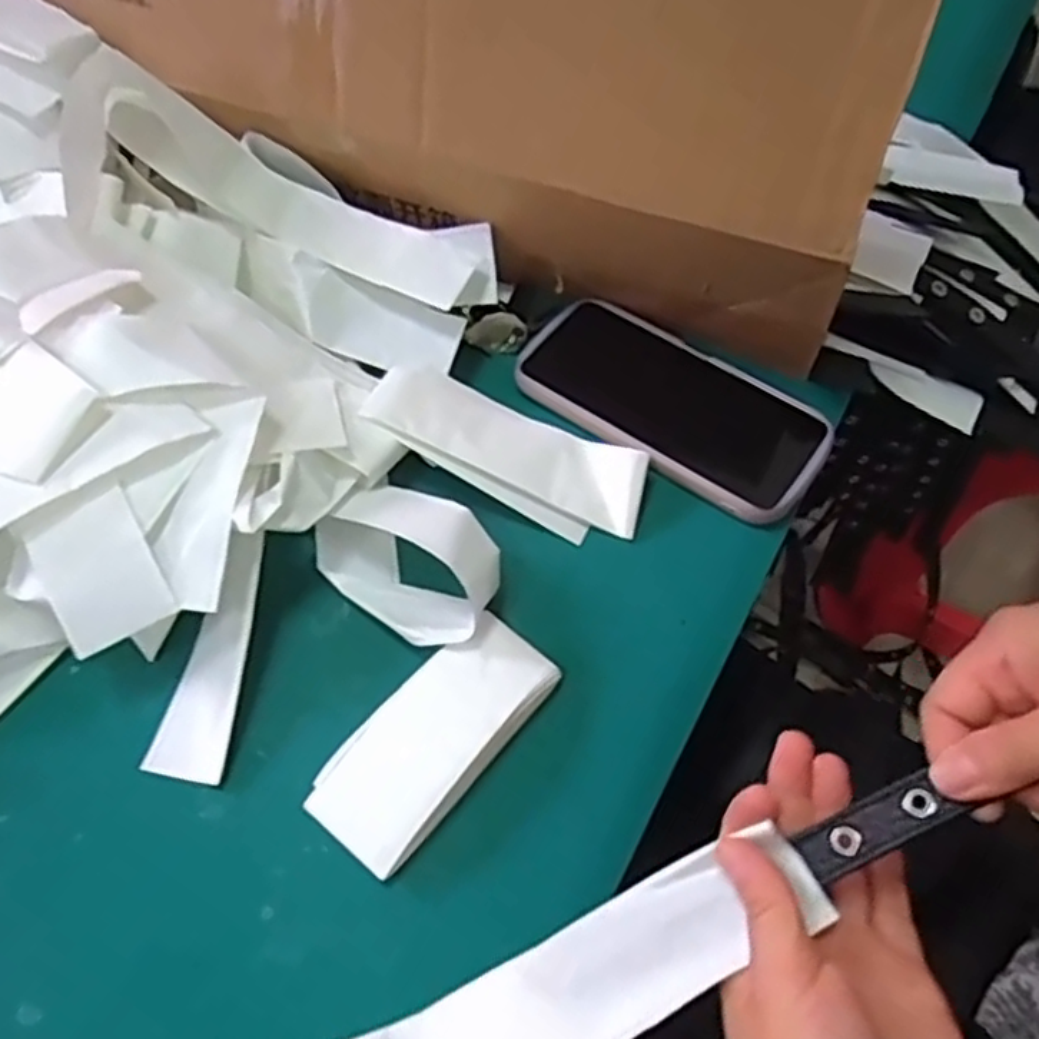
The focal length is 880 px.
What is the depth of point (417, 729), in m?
0.378
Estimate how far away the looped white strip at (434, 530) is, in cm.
42.7
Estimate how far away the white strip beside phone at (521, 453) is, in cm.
46.3
